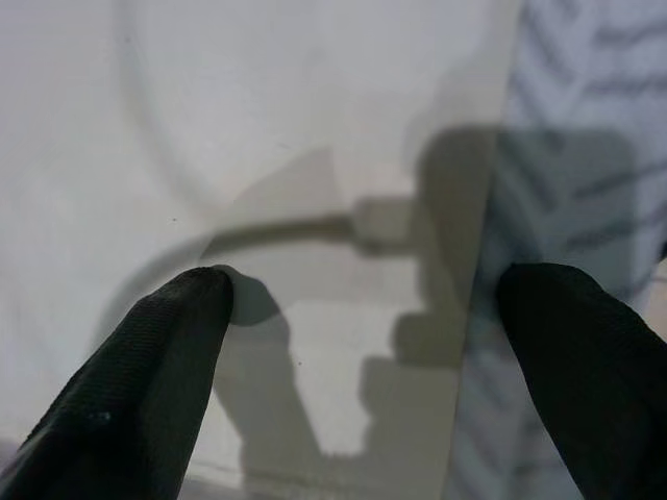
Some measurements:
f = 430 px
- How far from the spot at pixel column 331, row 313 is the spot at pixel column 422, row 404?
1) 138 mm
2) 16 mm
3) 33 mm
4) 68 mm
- 3
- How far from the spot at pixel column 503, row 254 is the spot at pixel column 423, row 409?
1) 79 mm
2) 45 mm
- 2
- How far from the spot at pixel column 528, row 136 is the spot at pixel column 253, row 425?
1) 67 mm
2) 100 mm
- 2
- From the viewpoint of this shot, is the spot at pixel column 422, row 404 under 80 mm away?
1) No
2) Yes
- 1
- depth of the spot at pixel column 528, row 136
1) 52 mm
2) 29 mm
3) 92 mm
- 3
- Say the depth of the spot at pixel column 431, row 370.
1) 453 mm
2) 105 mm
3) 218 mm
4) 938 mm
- 2
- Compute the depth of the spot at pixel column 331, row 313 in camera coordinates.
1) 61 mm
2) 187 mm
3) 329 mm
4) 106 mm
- 4
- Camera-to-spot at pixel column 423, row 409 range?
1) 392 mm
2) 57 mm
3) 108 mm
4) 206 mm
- 3
